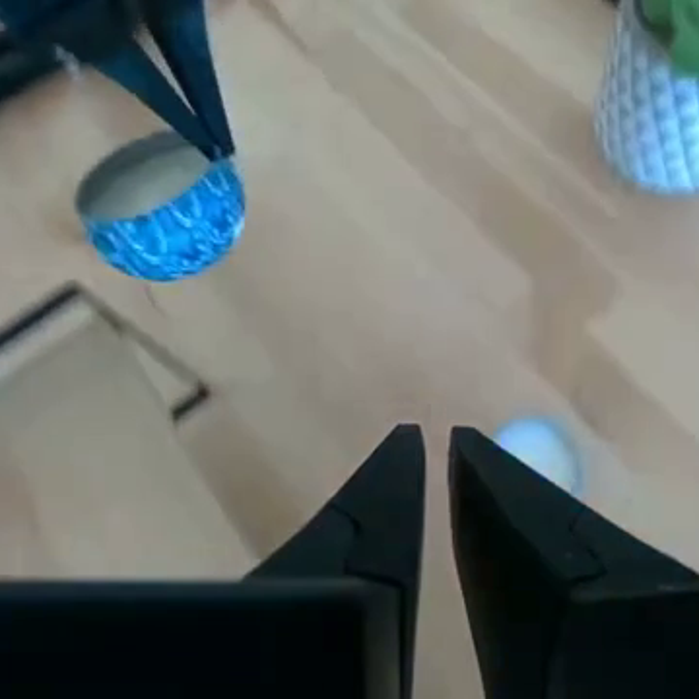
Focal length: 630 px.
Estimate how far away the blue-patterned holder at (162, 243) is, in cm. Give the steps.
Real size ≈ 6.1 cm
Edge pixels: (92, 244), (236, 172)
Apparent size = √((236 − 92)² + (244 − 172)²) = 161 px
Depth = focal length × real size / apparent size = 630 × 6.1 / 161 = 23.9 cm
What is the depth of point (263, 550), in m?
0.432
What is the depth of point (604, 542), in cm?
6.6
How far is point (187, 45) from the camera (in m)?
0.216
